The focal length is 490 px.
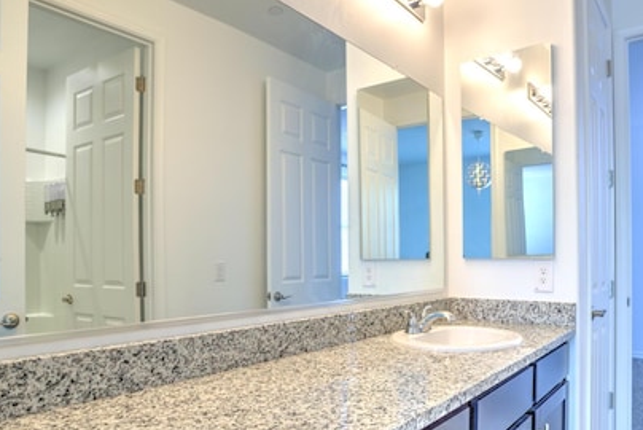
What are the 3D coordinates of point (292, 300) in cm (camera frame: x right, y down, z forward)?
(-9, 25, 142)

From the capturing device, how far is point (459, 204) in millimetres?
2202

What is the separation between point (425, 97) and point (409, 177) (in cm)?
36

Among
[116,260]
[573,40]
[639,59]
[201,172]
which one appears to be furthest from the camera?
[639,59]

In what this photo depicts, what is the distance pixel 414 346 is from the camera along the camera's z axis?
4.86 ft

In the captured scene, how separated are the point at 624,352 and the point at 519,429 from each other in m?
1.62

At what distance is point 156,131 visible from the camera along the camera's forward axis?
3.67ft

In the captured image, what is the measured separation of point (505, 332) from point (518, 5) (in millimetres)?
1355

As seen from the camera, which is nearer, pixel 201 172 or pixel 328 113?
pixel 201 172

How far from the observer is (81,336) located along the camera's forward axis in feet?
3.02

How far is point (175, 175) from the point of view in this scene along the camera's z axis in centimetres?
115

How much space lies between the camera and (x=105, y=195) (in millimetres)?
1010

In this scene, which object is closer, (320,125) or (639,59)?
(320,125)

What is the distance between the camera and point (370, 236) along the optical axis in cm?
184

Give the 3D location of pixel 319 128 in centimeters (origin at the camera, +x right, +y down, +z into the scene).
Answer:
(-1, -28, 162)

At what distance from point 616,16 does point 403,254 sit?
1.85m

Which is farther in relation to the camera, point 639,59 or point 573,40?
point 639,59

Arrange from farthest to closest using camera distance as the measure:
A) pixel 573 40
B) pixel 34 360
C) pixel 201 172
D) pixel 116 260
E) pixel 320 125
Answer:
1. pixel 573 40
2. pixel 320 125
3. pixel 201 172
4. pixel 116 260
5. pixel 34 360

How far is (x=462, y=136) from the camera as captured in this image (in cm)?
219

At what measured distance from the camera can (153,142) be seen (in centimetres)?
111

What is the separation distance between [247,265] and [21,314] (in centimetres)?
56

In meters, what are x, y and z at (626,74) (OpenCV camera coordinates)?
(1.62, -0.74, 2.68)

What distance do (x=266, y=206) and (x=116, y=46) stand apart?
21.2 inches
